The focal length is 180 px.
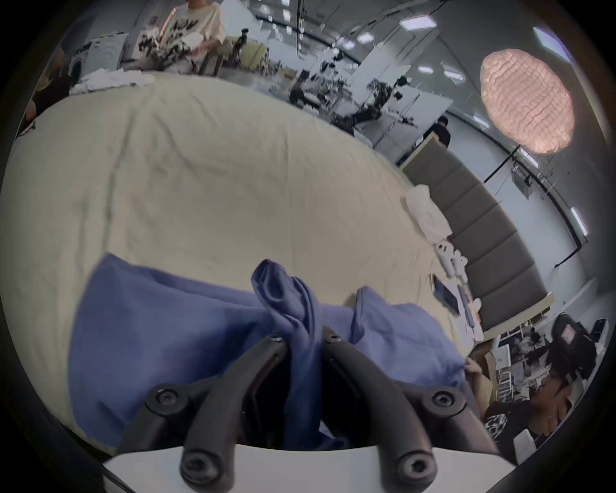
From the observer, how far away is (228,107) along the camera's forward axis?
1.194 ft

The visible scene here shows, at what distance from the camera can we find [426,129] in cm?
192.6

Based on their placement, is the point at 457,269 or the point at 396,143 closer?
the point at 457,269

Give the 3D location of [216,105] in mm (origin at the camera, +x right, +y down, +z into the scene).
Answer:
(-244, -375, 344)

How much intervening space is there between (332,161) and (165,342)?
50.2cm

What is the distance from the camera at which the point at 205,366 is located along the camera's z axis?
9.8 centimetres

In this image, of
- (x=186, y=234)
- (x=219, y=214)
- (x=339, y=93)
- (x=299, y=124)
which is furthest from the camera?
(x=339, y=93)

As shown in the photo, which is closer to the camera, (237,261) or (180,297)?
(180,297)

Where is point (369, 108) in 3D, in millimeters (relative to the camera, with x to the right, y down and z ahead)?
(876, -1980, 2027)

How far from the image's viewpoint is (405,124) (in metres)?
2.391

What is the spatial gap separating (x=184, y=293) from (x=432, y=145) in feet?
4.501

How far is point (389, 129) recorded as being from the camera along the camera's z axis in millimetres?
2783

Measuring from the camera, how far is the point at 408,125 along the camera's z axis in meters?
2.320

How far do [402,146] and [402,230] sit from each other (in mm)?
2816

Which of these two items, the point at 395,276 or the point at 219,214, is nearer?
the point at 219,214

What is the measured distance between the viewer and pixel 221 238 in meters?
0.171

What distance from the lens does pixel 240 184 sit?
22.8 cm

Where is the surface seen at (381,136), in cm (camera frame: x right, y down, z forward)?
(144.4, -216.7, 296.4)

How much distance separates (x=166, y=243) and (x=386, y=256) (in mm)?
334

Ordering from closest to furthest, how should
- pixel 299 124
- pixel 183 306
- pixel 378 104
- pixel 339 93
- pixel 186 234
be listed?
pixel 183 306 < pixel 186 234 < pixel 299 124 < pixel 378 104 < pixel 339 93

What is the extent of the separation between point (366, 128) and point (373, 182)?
408.2 cm

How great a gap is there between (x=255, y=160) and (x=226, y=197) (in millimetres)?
113

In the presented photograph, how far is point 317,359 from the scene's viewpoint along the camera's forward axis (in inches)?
3.11
